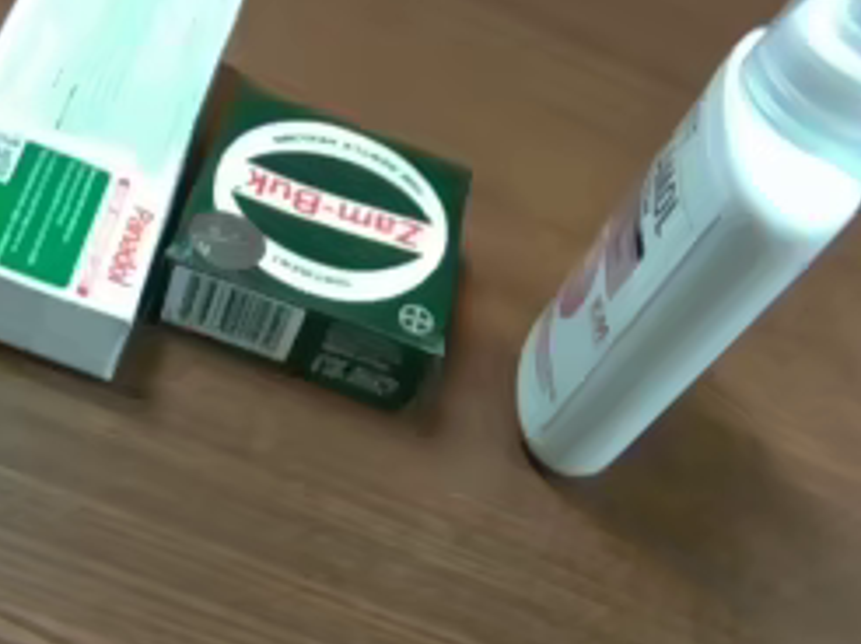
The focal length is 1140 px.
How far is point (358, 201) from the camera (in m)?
0.27
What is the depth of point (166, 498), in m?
0.24
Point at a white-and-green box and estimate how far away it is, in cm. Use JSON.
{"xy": [36, 208], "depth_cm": 23.6}
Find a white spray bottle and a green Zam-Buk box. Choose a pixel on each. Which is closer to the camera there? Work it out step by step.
White spray bottle: at (761, 176), depth ~ 20.0 cm
Green Zam-Buk box: at (316, 243), depth ~ 25.7 cm
Depths: 20.0 < 25.7
Answer: white spray bottle
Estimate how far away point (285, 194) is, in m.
0.26
